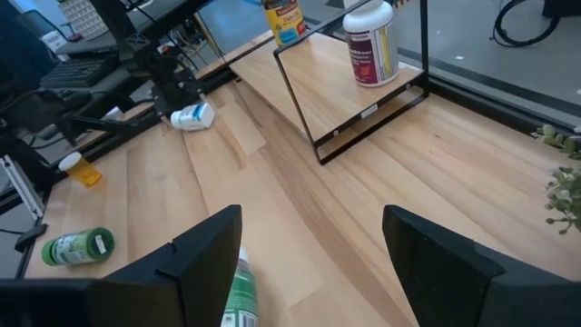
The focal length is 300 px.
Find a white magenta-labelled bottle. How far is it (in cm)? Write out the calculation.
Position in the image: (369, 22)
Edges: (349, 46), (395, 41)
Span in pixels = sqrt((395 - 349)^2 + (46 - 41)^2) = 46 px
Actual span: about 6.1 cm
Distance from the camera = focal length * actual span / span in pixels = 300 * 6.1 / 46 = 39.8 cm
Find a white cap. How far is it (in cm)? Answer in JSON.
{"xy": [71, 159], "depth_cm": 59.7}
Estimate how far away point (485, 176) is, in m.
0.329
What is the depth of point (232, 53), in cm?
87.4
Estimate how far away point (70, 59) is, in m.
1.155
